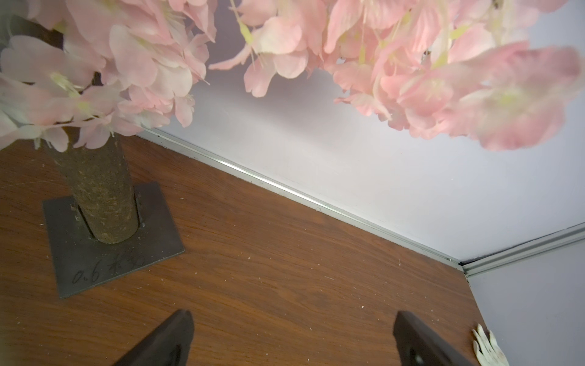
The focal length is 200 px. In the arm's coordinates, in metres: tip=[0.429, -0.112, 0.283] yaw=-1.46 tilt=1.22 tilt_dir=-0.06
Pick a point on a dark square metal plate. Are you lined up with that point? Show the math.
Dark square metal plate: at (90, 262)
Spot straight below the gripper: (210, 355)
Gap right in the image ≈ -0.179 m
Gap up in the image ≈ 0.089 m
Image right, in the arm's axes = (cos(yaw), sin(yaw)) = (cos(-1.46), sin(-1.46)) = (0.111, -0.994)
Image up, in the arm's axes = (-sin(yaw), cos(yaw)) = (0.994, 0.111)
Move = gap right × image right + gap up × image up = -0.179 × (0.111, -0.994) + 0.089 × (0.994, 0.111) = (0.069, 0.188) m
New position = tip + move = (0.429, -0.112) + (0.069, 0.188) = (0.498, 0.076) m
Length of the move = √(0.069² + 0.188²) = 0.200 m
Lined up (within 0.02 m)? 0.200 ≥ 0.02, so no
